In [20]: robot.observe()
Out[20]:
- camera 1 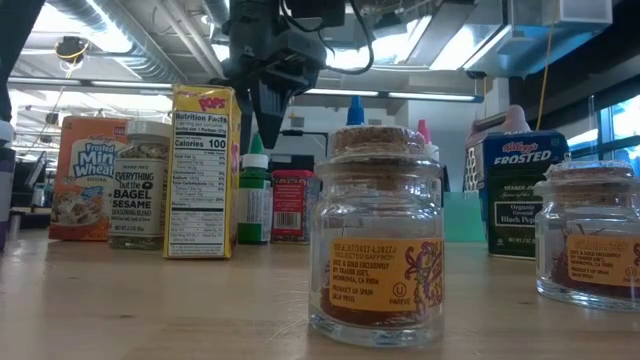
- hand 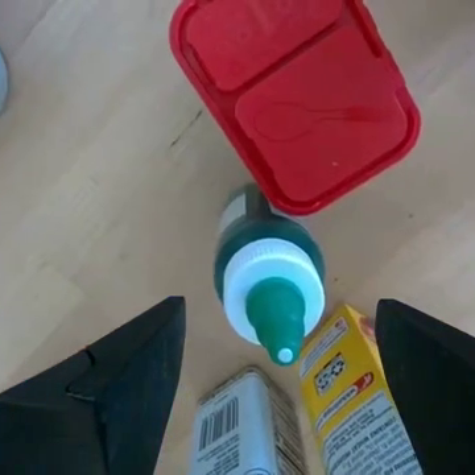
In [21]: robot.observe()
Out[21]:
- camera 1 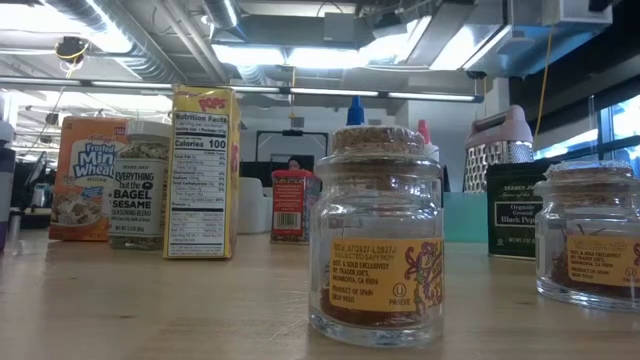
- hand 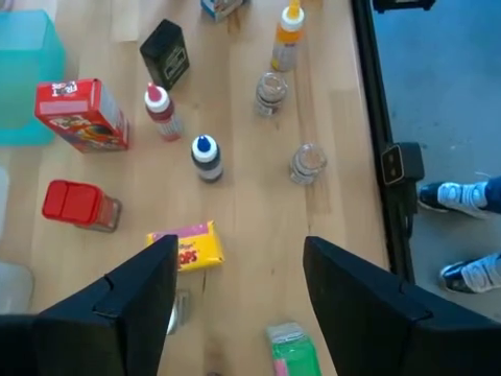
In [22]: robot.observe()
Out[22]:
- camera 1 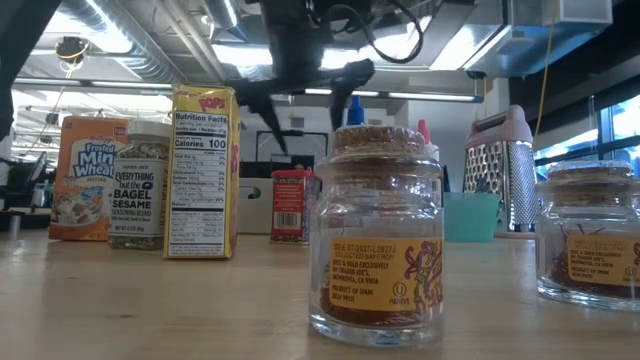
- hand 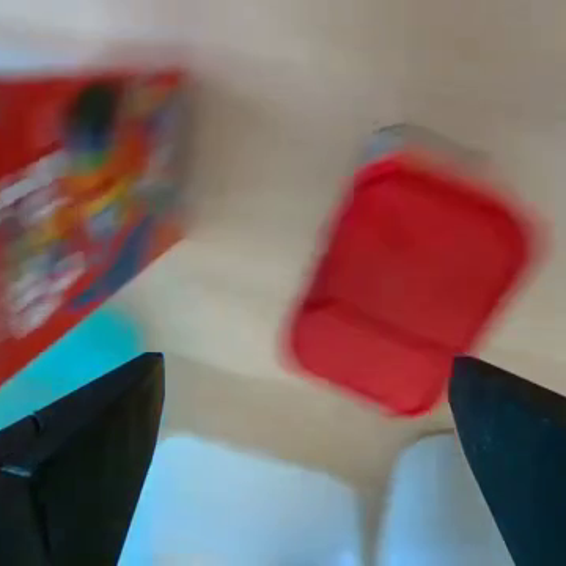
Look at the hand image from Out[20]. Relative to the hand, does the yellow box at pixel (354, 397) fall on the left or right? I'm going with right.
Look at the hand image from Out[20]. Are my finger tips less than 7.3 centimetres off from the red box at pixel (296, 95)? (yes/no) Yes
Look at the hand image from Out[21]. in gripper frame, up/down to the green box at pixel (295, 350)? Moving 17.8 centimetres down aligns it.
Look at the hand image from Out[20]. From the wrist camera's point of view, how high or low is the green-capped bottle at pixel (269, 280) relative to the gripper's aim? A correction of 0.9 centimetres up.
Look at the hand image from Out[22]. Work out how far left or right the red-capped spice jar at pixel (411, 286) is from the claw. Maybe 2.8 centimetres right.
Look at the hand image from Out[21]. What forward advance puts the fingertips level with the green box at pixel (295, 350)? 13.6 centimetres forward.
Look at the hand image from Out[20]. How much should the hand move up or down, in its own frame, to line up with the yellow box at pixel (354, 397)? Just 5.7 centimetres down.
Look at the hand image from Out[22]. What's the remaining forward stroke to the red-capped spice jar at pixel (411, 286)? Close to 2.2 centimetres.
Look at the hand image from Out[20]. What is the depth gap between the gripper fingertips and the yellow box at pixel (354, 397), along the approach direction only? Around 3.7 centimetres to go.
